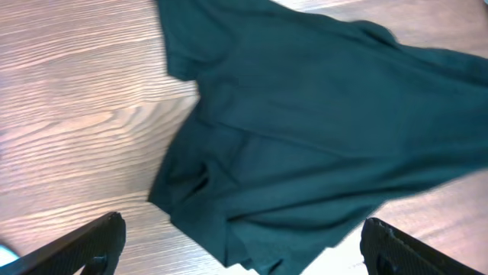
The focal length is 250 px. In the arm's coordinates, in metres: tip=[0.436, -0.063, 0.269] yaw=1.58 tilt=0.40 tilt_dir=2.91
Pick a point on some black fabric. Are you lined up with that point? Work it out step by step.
Black fabric: pixel (334, 124)
Spot straight below the gripper: (225, 148)
Offset right in the picture ≈ 0.167 m
Offset up in the picture ≈ 0.036 m
Picture right, in the arm's axes = (cos(yaw), sin(yaw)) = (cos(1.58), sin(1.58)) = (-0.009, 1.000)
Picture up, in the arm's axes = (-sin(yaw), cos(yaw)) = (-1.000, -0.009)
Move = offset right × picture right + offset up × picture up = 0.167 × (-0.009, 1.000) + 0.036 × (-1.000, -0.009) = (-0.038, 0.167) m
Goal = tip + move = (0.436, -0.063) + (-0.038, 0.167) = (0.398, 0.104) m
Length of the move = √((-0.038)² + 0.167²) = 0.171 m
Lined up (within 0.02 m)? 0.171 ≥ 0.02, so no
